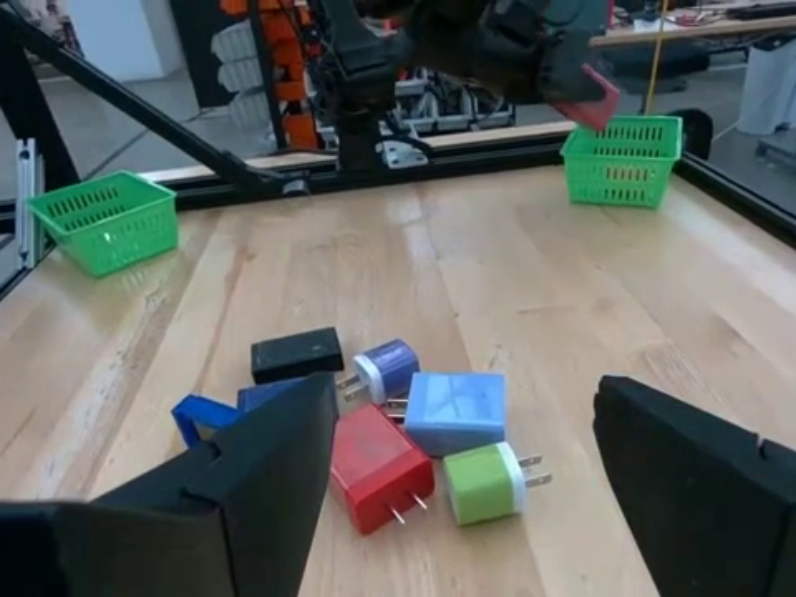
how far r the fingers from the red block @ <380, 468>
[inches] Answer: 6.7
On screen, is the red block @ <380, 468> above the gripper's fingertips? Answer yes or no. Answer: No.
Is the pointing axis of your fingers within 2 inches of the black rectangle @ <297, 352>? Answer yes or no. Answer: No.
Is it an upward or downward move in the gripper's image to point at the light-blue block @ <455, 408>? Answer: down
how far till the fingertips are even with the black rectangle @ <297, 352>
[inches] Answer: 9.4
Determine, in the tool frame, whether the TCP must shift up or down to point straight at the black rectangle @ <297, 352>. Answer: down
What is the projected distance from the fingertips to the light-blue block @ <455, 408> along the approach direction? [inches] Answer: 6.3
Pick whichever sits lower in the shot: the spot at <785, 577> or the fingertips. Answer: The spot at <785, 577>.
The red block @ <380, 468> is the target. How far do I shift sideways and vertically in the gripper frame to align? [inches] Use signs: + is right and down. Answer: (-1.0, 4.5)
